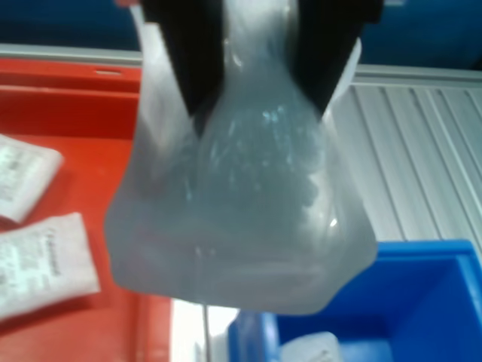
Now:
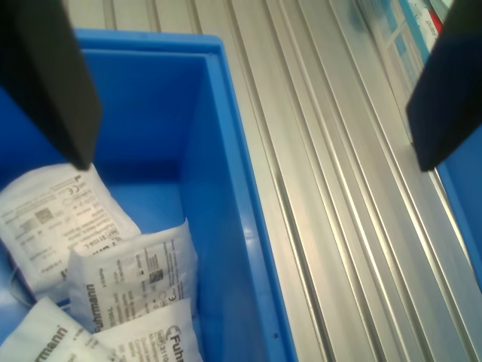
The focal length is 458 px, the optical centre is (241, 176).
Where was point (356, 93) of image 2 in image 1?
out of view
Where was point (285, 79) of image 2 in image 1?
[468, 226]
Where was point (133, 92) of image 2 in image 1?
[385, 281]
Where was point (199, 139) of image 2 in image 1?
[439, 322]
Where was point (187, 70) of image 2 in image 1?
[439, 268]
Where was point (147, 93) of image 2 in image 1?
[396, 281]
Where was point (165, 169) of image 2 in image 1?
[377, 326]
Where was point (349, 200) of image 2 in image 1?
out of view
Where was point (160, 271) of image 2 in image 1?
out of view
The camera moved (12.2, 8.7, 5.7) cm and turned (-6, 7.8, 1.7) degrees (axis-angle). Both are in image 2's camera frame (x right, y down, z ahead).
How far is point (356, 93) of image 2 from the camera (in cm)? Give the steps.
Match in image 1: out of view, so can't triangulate
Depth by eye ≈ 45.6 cm
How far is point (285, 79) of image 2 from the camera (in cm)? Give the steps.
Match in image 1: (468, 226)
Lens distortion: small
Without the rotation = (468, 226) rotated by (6, -7.8, -1.7) degrees = (394, 171)
Disparity in x = 394 - 285 = 109 px
Pixels from centre = 394 - 241 = 153 px
Depth = (focal length · move right - pixels from centre · move ahead) / disparity = (458 · 12.2 - 153 · 5.7) / 109 = (5587.6 - 872.1) / 109 = 4715.5 / 109 = 43.3 cm
